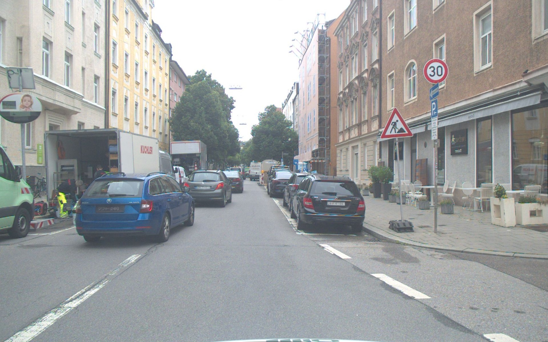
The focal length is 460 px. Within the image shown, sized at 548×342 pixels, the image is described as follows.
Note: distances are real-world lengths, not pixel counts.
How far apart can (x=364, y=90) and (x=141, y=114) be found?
24.1 meters

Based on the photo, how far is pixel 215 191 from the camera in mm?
18254

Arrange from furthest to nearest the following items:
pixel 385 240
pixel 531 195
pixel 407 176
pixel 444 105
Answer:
pixel 407 176 > pixel 444 105 > pixel 531 195 > pixel 385 240

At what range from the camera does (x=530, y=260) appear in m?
8.14

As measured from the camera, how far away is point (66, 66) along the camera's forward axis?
27.1 m

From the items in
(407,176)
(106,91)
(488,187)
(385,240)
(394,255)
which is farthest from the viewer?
(106,91)

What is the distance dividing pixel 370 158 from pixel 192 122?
29.4 m

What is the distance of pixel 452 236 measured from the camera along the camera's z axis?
35.3 ft

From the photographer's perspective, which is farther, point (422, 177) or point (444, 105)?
point (422, 177)

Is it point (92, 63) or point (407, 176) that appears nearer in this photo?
point (407, 176)

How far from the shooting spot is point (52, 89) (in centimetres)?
2456

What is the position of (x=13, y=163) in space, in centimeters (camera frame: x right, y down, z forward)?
(-614, -11, 1069)

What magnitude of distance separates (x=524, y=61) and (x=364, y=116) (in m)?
19.9

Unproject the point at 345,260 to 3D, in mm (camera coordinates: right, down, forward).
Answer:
(1187, 1555, 8117)

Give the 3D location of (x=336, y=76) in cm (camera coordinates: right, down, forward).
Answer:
(599, -902, 4739)

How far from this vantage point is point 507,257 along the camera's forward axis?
840cm

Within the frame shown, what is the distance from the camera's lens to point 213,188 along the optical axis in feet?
59.8

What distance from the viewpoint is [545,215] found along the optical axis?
11759 mm

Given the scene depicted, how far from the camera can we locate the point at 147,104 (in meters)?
49.1

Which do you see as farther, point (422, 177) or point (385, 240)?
point (422, 177)

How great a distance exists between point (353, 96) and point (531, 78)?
79.6ft

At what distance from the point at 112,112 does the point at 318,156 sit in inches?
814

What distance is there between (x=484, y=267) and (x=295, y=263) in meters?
3.09
